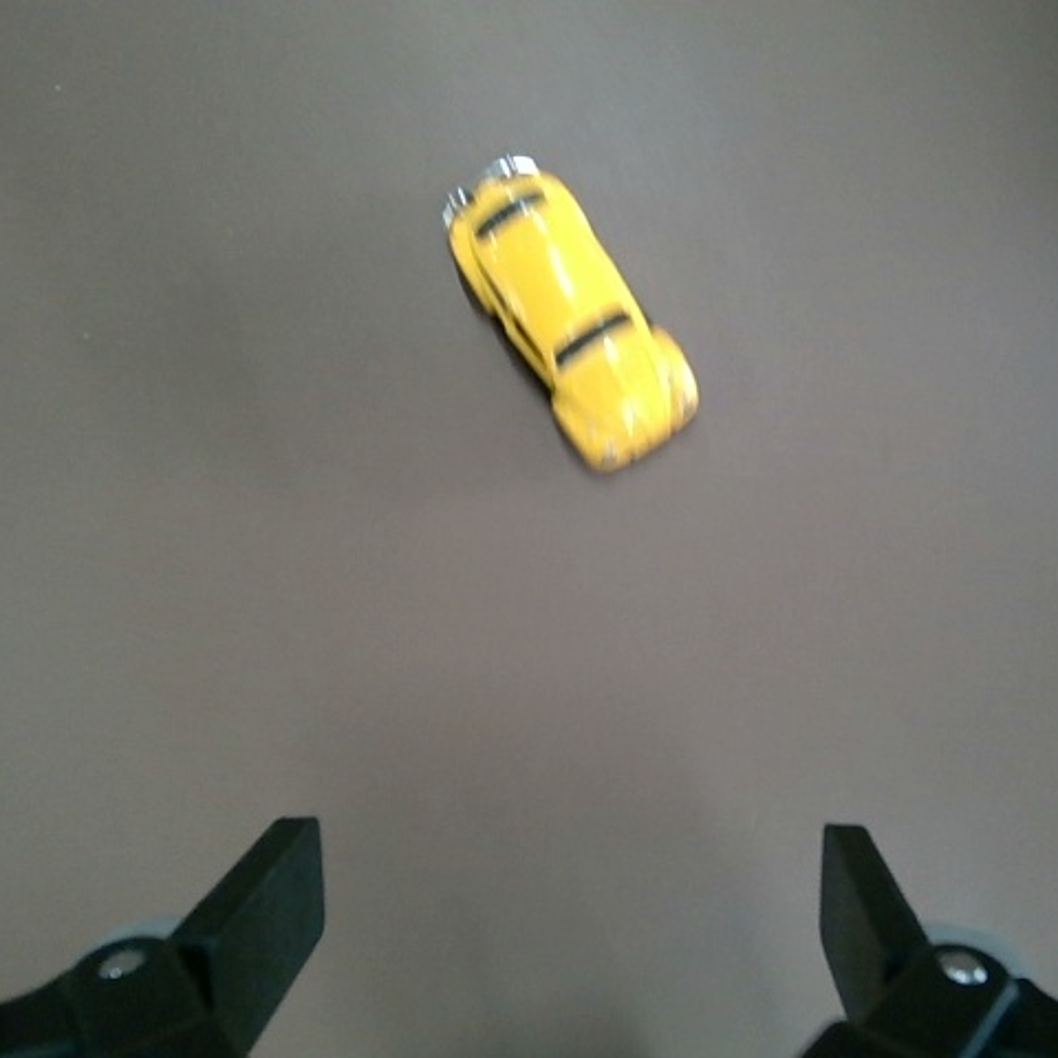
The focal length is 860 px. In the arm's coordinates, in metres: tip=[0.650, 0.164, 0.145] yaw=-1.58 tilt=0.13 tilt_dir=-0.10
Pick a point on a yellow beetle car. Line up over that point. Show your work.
Yellow beetle car: at (530, 258)
Spot straight below the gripper: (598, 700)
Error right in the image ≈ -0.019 m
Error up in the image ≈ 0.152 m
Image right, in the arm's axes = (cos(yaw), sin(yaw)) = (cos(-1.58), sin(-1.58)) = (-0.009, -1.000)
Image up, in the arm's axes = (-sin(yaw), cos(yaw)) = (1.000, -0.009)
Move = error right · image right + error up · image up = -0.019 · (-0.009, -1.000) + 0.152 · (1.000, -0.009) = (0.152, 0.018) m
New position = tip + move = (0.650, 0.164) + (0.152, 0.018) = (0.802, 0.182) m
Distance to move = √(0.152² + 0.018²) = 0.153 m
Lined up before the move (within 0.02 m)? 0.153 ≥ 0.02, so no
